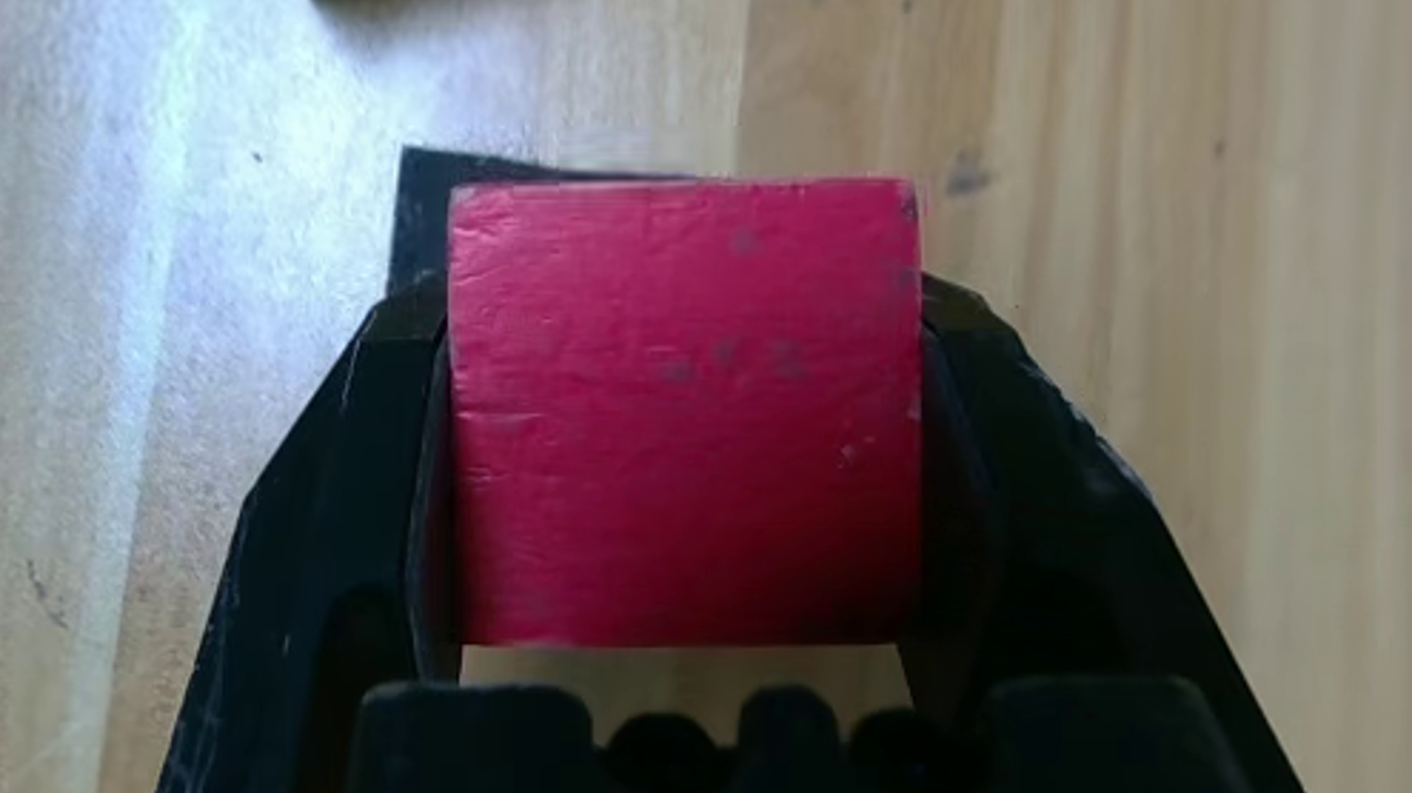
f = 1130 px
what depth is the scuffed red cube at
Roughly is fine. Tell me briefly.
94 millimetres from the camera.

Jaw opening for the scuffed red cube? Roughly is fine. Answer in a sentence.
I'd say 40 millimetres.

